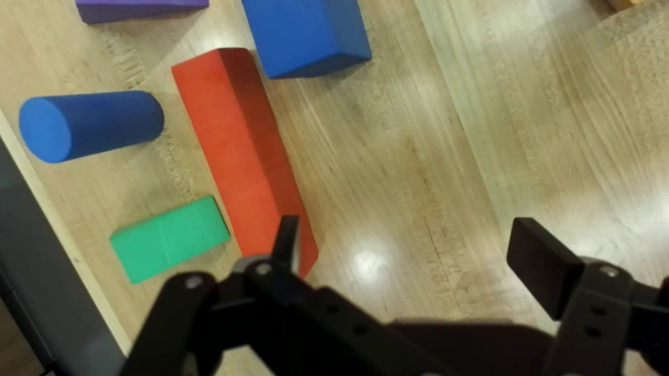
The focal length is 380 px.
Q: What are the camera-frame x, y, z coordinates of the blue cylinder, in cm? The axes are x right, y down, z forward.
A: (-14.2, -3.9, 23.6)
